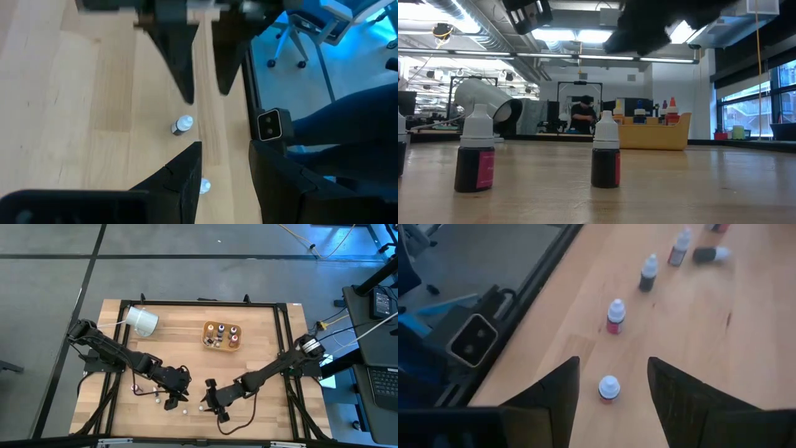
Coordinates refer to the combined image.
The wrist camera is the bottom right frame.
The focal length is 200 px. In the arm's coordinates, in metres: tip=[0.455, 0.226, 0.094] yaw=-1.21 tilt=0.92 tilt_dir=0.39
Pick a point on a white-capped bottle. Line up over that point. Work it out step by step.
White-capped bottle: at (609, 390)
Going straight down, the gripper lands at: (611, 409)
Error right in the picture ≈ -0.003 m
Error up in the picture ≈ 0.007 m
Picture right, in the arm's axes = (cos(yaw), sin(yaw)) = (cos(-1.21), sin(-1.21)) = (0.353, -0.936)
Picture up, in the arm's axes = (-sin(yaw), cos(yaw)) = (0.936, 0.353)
Move = error right × picture right + error up × picture up = -0.003 × (0.353, -0.936) + 0.007 × (0.936, 0.353) = (0.005, 0.005) m
Target = tip + move = (0.455, 0.226) + (0.005, 0.005) = (0.460, 0.231) m
Distance to move = √(0.005² + 0.005²) = 0.007 m
Already lined up (within 0.02 m)? 0.007 < 0.02, so yes
